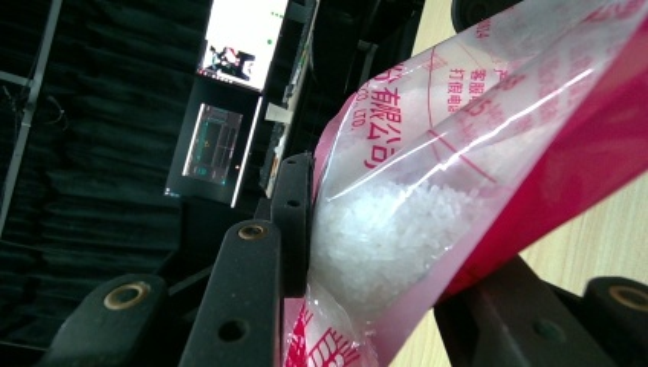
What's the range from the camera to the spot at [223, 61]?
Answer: ~1.63 m.
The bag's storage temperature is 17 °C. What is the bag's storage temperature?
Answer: 17 °C
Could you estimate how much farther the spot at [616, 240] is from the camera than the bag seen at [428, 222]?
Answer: ~0.14 m.
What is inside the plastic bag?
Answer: White granules.
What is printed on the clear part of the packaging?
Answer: It has red Chinese characters and some Latin letters printed on it.
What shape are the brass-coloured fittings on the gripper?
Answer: They are round, like small rings.
